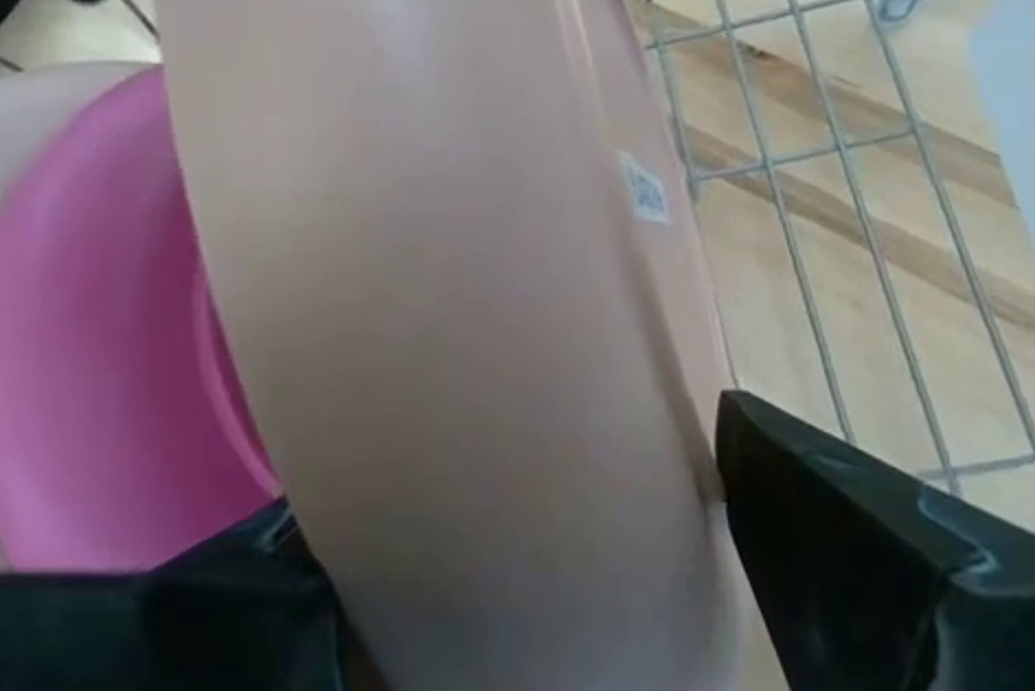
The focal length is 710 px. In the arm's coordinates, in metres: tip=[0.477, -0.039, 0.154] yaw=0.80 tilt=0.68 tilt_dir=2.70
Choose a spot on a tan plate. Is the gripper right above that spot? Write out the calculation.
Tan plate: pixel (463, 301)
Spot straight below the gripper: (593, 418)
Offset right in the image ≈ -0.004 m
Offset up in the image ≈ 0.006 m
Image right, in the arm's axes = (cos(yaw), sin(yaw)) = (cos(0.80), sin(0.80)) = (0.697, 0.717)
Image up, in the arm's axes = (-sin(yaw), cos(yaw)) = (-0.717, 0.697)
Move = offset right × image right + offset up × image up = -0.004 × (0.697, 0.717) + 0.006 × (-0.717, 0.697) = (-0.007, 0.001) m
New position = tip + move = (0.477, -0.039) + (-0.007, 0.001) = (0.470, -0.038) m
Distance to move = √((-0.007)² + 0.001²) = 0.007 m
Lined up (within 0.02 m)? 0.007 < 0.02, so yes
